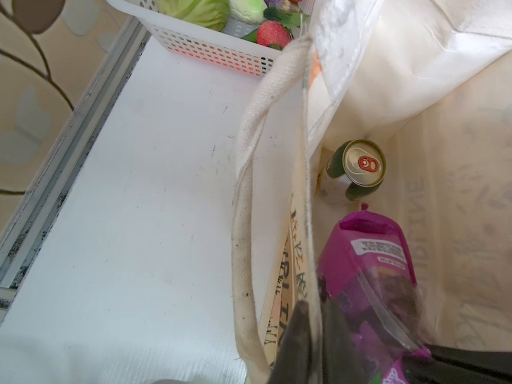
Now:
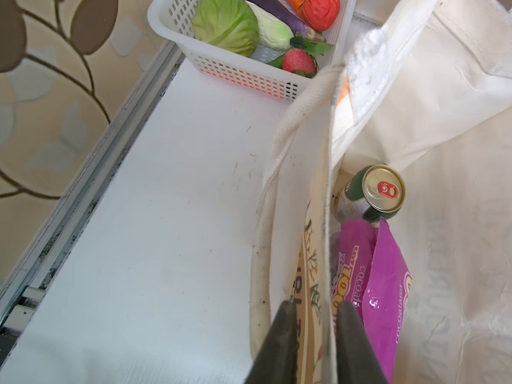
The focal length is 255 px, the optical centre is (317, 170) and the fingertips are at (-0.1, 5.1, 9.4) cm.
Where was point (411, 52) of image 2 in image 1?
[380, 15]
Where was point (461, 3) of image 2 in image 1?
out of view
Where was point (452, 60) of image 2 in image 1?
[421, 19]
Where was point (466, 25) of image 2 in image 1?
out of view
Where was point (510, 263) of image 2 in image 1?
[482, 228]
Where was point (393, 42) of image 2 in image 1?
[361, 6]
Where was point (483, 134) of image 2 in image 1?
[459, 98]
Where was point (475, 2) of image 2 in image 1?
out of view
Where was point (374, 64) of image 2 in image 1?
[344, 34]
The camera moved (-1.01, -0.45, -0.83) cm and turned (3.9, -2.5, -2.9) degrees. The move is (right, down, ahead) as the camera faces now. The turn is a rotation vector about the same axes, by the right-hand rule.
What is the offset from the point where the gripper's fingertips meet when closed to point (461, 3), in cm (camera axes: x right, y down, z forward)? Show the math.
In image 1: out of view, so can't triangulate
Depth by eye ≈ 15.4 cm
Right of the camera ≈ 8.7 cm
Down from the camera ≈ -9.4 cm
Offset = (right, down, depth) − fingertips = (8.7, -9.4, 15.4) − (-0.1, 5.1, 9.4) = (8.8, -14.5, 6.0) cm
Between the fingers? no
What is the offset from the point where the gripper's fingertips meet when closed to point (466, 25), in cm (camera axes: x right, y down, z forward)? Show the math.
In image 1: out of view, so can't triangulate
Depth by eye ≈ 16.0 cm
Right of the camera ≈ 9.3 cm
Down from the camera ≈ -8.5 cm
Offset = (right, down, depth) − fingertips = (9.3, -8.5, 16.0) − (-0.1, 5.1, 9.4) = (9.4, -13.6, 6.6) cm
Between the fingers? no
